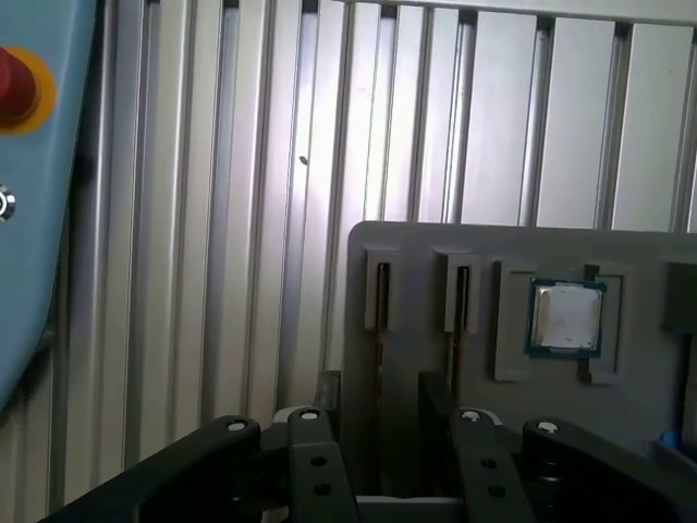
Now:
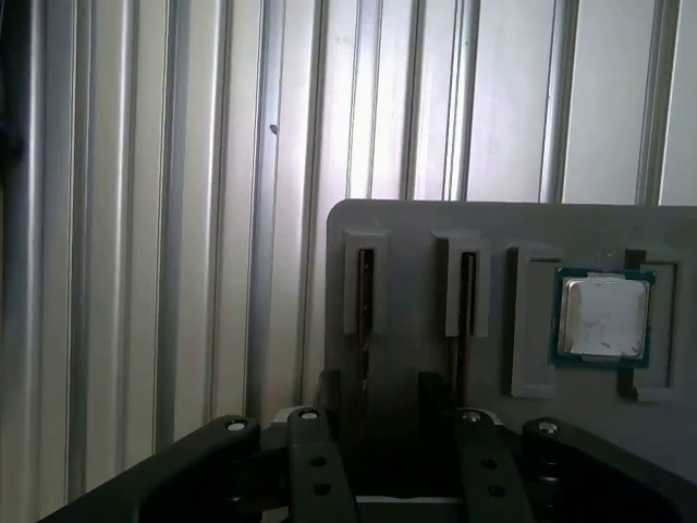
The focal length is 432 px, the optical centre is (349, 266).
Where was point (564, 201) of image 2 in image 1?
[538, 223]
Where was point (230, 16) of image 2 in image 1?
[269, 67]
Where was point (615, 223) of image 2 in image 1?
[578, 243]
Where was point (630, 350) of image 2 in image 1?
[586, 343]
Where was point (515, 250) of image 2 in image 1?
[499, 263]
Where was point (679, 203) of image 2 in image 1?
[627, 228]
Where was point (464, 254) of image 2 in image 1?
[460, 268]
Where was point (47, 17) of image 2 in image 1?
[114, 63]
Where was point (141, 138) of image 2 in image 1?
[192, 166]
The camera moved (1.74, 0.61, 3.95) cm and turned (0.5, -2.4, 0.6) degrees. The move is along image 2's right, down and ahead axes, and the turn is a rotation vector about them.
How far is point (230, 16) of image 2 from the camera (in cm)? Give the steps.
Same point in image 1: (269, 67)
Lens distortion: small
Without the rotation = (269, 67) rotated by (-0.5, 2.4, -0.6) degrees = (286, 74)
Disparity in y = 74 - 16 = 58 px
Pixels from centre = 74 - 266 = -192 px
Depth = (focal length · move down - pixels from centre · move ahead) / disparity = (432 · 0.61 - (-192) · 3.95) / 58 = (263.52 - (-758.4)) / 58 = 1021.92 / 58 = 17.6 cm
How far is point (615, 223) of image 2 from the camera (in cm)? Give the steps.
Same point in image 1: (578, 243)
Lens distortion: small
Without the rotation = (578, 243) rotated by (-0.5, 2.4, -0.6) degrees = (601, 244)
Disparity in y = 244 - 223 = 21 px
Pixels from centre = 244 - 266 = -22 px
Depth = (focal length · move down - pixels from centre · move ahead) / disparity = (432 · 0.61 - (-22) · 3.95) / 21 = (263.52 - (-86.9)) / 21 = 350.42 / 21 = 16.7 cm
